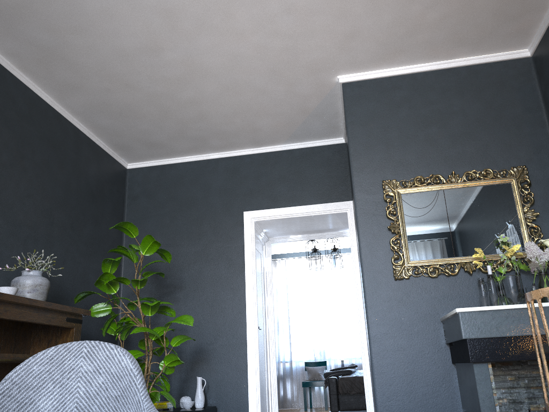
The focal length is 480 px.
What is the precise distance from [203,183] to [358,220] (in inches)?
85.9

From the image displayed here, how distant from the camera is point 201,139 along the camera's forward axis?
4.96 metres

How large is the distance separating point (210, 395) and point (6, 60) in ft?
11.0

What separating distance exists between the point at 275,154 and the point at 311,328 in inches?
188

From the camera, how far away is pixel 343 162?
5.01 metres

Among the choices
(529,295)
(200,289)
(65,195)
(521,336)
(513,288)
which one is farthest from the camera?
(200,289)

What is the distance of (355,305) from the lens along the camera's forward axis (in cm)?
900

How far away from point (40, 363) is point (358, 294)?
3.36 metres

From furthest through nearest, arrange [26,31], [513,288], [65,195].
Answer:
[65,195], [26,31], [513,288]

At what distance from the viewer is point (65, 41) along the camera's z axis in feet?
11.2

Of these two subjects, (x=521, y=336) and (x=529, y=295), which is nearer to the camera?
(x=529, y=295)

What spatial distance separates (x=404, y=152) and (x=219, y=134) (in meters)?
2.00

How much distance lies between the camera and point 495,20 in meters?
3.42

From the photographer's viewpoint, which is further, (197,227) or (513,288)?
(197,227)

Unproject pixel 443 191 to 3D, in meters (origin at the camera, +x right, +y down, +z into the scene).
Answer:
(1.26, -0.16, 3.55)

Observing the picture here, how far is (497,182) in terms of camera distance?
11.5 ft

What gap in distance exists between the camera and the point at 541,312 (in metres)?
1.20

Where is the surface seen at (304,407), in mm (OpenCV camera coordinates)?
(512, 3283, 8035)

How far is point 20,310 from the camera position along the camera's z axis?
2899 mm

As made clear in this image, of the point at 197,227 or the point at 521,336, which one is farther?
the point at 197,227

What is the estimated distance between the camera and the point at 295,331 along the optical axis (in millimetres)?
8994

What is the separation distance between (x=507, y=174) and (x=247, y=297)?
2.58 meters

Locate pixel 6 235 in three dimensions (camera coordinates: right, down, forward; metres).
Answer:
(-1.94, 0.16, 3.44)
